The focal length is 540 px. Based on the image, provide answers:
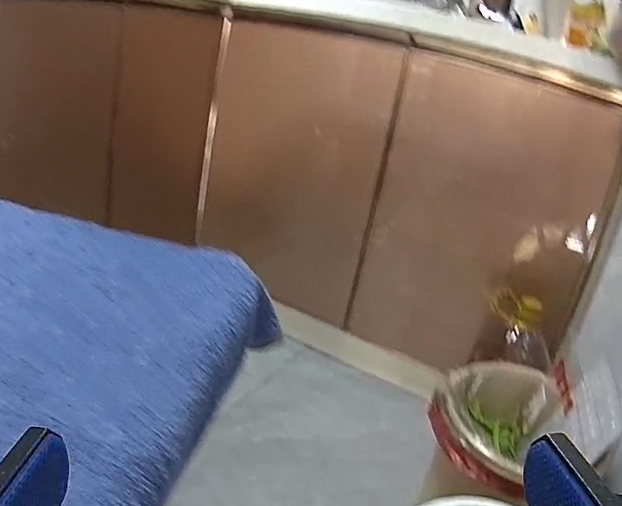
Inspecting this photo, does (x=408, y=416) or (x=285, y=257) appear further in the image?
(x=285, y=257)

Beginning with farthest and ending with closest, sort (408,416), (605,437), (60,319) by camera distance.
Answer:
(408,416)
(605,437)
(60,319)

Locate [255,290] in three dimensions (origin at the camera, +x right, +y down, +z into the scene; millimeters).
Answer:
(-54, 36, 515)

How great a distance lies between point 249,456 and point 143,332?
0.608 meters

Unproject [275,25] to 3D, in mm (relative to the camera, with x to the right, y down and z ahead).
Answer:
(-76, -501, 1116)

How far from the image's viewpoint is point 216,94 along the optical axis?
1.234m

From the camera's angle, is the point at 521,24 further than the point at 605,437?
Yes

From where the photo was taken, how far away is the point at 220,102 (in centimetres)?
123.2

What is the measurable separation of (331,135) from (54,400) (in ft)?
2.963

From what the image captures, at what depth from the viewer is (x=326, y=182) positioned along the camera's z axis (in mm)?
1154

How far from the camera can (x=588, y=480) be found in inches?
3.27

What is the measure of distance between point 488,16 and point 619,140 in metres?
0.686

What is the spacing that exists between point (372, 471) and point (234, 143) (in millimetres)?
785

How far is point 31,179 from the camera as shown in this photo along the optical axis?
34.13 inches

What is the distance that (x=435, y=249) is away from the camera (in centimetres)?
107.1

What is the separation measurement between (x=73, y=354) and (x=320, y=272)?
0.882m

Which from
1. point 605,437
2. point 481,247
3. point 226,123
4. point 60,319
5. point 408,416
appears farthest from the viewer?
point 226,123

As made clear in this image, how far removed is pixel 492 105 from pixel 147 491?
0.896 metres

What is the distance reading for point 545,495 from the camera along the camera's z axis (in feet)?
0.307

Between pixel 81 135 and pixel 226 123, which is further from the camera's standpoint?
pixel 226 123

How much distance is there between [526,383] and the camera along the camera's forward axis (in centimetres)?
80.3

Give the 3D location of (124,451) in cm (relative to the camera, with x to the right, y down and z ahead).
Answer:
(-10.8, 11.5, 28.6)

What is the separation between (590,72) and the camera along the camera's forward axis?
2.712ft
